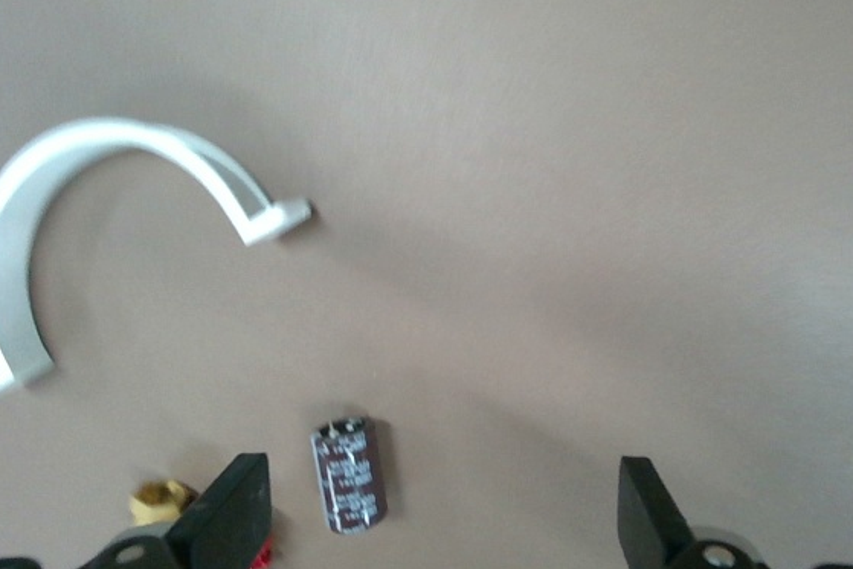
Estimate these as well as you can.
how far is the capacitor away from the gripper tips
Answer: 130mm.
